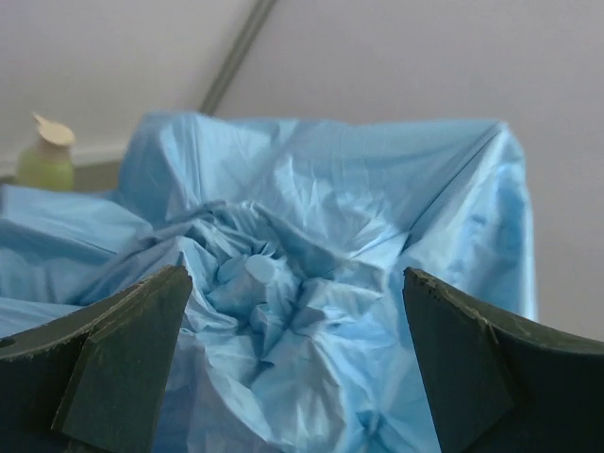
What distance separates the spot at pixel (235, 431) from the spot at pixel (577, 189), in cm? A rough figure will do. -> 67
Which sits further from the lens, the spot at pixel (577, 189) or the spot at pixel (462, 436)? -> spot at pixel (577, 189)
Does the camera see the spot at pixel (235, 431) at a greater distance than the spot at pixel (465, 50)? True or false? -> false
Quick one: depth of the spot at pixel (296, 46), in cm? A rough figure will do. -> 80
